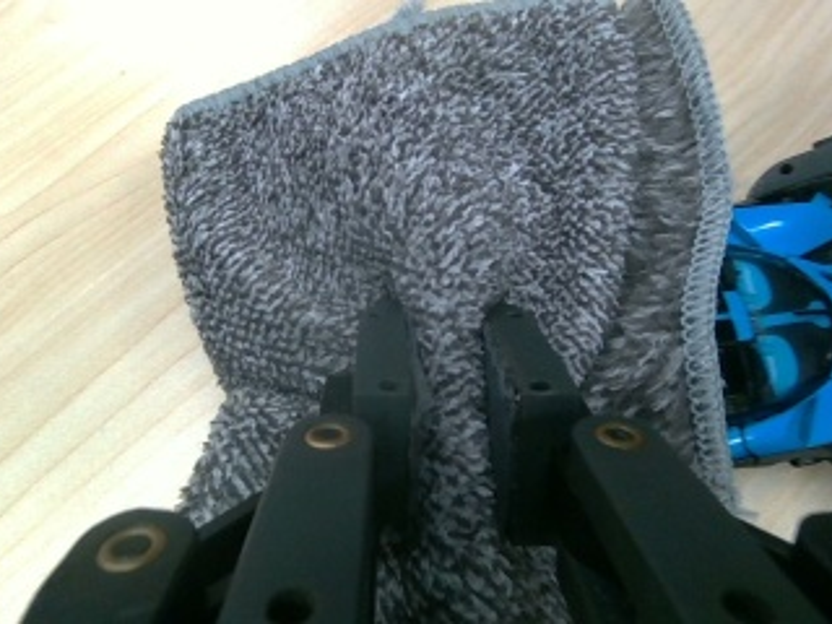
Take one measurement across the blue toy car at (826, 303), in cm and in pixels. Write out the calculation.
Actual span ≈ 8.1 cm
Edges: (826, 141), (826, 458)
Span in pixels = 458 - 141 = 317 px
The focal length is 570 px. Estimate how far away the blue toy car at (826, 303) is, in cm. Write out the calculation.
Distance = focal length · actual span / span in pixels = 570 · 8.1 / 317 = 14.6 cm
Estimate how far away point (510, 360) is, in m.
0.080
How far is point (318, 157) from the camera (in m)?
0.111
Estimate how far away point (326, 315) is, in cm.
10.1
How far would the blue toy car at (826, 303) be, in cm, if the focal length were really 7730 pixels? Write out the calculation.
Distance = focal length · actual span / span in pixels = 7730 · 8.1 / 317 = 197.5 cm
